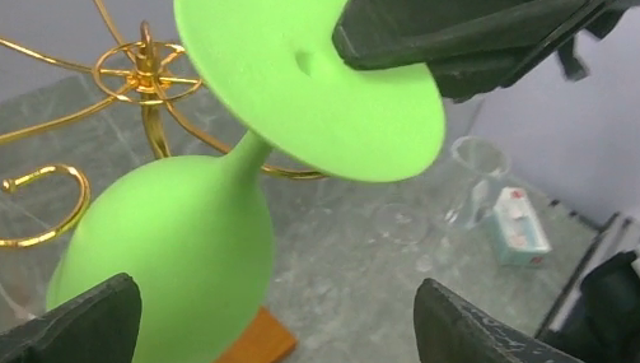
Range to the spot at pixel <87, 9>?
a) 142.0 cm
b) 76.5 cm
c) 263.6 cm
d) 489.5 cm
b)
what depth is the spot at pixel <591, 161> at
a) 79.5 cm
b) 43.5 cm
a)
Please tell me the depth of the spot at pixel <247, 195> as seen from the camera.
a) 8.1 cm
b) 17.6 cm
b)
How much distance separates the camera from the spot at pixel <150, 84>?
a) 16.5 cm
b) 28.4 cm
b)
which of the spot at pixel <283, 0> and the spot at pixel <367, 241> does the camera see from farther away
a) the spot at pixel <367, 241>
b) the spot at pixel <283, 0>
a)
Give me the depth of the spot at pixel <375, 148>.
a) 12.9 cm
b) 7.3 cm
a)
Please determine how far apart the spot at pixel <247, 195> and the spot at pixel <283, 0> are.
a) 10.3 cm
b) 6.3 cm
b)
